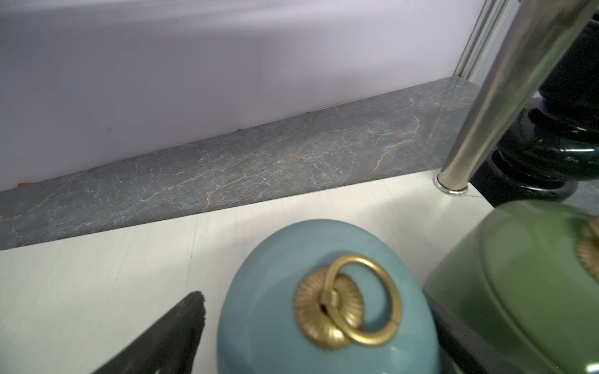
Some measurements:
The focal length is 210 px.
Prompt: How far sideways must you move the gripper to be aligned with the chrome post seen at (496, 97) (inches)?
Response: 5.4 inches right.

Prompt: In the camera on the hand, the blue-grey canister seen at (323, 292) is how much up or down from the gripper center line (inches)?
Response: 1.3 inches up.

Prompt: Report the distance the chrome post seen at (496, 97) lies ahead of the fingertips along the gripper's heading. In inches, please.
Response: Roughly 3.8 inches.

Prompt: Teleop question: on the wrist feed, do I drive up or down to aim at the chrome post seen at (496, 97)?
Response: Up.

